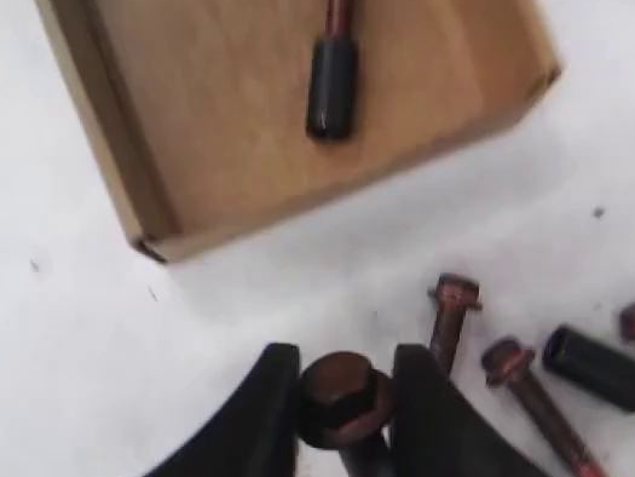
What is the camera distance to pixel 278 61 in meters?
0.24

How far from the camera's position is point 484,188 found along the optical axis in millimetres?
233

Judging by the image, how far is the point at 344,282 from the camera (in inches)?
8.94

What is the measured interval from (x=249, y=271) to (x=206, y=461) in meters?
0.15

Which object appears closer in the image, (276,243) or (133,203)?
(133,203)

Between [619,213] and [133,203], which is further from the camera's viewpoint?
[619,213]

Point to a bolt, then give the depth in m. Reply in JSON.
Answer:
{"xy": [341, 396], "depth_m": 0.111}

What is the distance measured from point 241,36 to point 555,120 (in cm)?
13.0

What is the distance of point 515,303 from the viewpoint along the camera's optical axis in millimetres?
225

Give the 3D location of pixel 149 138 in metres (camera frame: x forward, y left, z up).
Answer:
(0.234, 0.065, 0.039)

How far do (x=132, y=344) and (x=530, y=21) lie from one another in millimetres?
180

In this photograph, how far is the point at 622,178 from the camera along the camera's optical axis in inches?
9.16

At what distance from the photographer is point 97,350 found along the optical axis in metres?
0.22

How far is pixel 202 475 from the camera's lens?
7.3 centimetres

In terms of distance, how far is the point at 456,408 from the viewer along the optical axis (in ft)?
0.30

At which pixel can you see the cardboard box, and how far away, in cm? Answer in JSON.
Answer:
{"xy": [212, 97], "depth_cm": 23.7}

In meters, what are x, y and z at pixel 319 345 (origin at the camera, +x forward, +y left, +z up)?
(0.223, -0.001, -0.040)

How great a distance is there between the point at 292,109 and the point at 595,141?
0.399 feet
